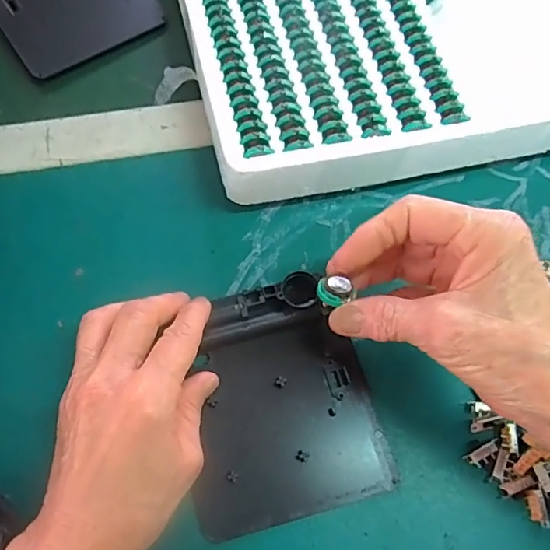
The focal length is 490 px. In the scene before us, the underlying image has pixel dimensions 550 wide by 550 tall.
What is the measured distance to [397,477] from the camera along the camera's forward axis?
0.258 metres

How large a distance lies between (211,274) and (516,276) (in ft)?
0.550

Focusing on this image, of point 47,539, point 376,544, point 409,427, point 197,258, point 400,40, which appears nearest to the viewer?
point 47,539

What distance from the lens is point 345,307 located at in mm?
246

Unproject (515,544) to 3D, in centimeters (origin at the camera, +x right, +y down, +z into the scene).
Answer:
(12.8, 14.5, 25.1)

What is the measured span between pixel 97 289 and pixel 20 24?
225 millimetres

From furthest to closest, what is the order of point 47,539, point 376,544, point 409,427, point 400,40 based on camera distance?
point 400,40 > point 409,427 > point 376,544 > point 47,539

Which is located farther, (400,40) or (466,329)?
(400,40)

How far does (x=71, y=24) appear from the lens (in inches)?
15.25

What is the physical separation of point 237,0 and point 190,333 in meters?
0.250

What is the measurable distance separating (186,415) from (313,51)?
252 millimetres

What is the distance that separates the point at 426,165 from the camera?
32.6cm

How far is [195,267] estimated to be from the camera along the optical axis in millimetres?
305

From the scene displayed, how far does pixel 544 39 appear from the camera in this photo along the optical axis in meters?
0.376

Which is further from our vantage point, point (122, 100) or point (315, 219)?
point (122, 100)

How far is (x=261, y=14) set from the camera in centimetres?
36.4

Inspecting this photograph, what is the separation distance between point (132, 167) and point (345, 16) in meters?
0.178

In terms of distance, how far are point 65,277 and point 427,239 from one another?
0.688ft

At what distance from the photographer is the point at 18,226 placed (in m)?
0.308

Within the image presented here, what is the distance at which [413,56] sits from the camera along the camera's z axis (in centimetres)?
35.4

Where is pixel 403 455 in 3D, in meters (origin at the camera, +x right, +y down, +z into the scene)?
(0.070, 0.102, 0.263)

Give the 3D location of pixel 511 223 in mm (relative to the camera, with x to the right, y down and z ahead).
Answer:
(99, -19, 220)

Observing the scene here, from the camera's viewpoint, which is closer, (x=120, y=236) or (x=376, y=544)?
(x=376, y=544)
